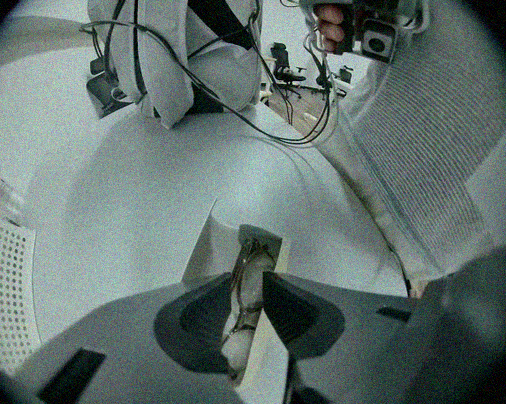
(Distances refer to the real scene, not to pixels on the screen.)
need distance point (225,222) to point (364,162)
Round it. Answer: Going straight from point (225,222) to point (364,162) covers 24 cm.
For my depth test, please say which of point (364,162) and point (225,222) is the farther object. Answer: Comparing point (225,222) and point (364,162), the more distant object is point (364,162).
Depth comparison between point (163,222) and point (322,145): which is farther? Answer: Comparing point (322,145) and point (163,222), the more distant object is point (322,145).
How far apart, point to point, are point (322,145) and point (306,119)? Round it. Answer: The straight-line distance between point (322,145) and point (306,119) is 194 cm.
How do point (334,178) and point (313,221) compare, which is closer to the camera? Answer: Checking point (334,178) against point (313,221), the one with less depth is point (313,221).
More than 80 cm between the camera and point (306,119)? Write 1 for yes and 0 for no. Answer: 1
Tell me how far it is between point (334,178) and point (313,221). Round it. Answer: The actual distance between point (334,178) and point (313,221) is close to 10 cm.
